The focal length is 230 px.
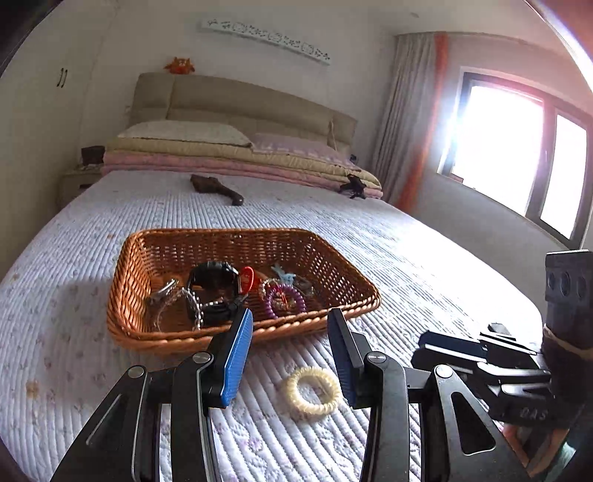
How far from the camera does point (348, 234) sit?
636 mm

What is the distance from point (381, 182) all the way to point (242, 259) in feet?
7.329

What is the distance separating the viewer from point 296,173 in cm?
122.1

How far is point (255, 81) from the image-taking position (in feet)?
4.719

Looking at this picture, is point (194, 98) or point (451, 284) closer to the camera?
point (451, 284)

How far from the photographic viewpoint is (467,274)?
2.103ft

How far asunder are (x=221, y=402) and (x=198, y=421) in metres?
0.016

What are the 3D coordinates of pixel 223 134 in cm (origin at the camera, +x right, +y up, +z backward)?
(-35.7, 62.1, -104.8)

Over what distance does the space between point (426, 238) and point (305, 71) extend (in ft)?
5.581

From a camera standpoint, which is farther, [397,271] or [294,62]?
[294,62]

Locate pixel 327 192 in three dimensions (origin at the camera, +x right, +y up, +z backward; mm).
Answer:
(198, 340, -1234)

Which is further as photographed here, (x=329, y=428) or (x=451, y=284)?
(x=451, y=284)

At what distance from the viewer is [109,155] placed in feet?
2.396

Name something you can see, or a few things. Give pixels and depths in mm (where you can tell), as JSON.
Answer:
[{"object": "cream coiled hair ring", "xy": [313, 390]}, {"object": "quilted lilac bedspread", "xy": [426, 267], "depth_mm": 577}]

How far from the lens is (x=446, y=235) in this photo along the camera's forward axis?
1640 millimetres

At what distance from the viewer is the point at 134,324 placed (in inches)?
6.42

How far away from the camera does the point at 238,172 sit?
106.3cm

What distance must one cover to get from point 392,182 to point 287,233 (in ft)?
6.782
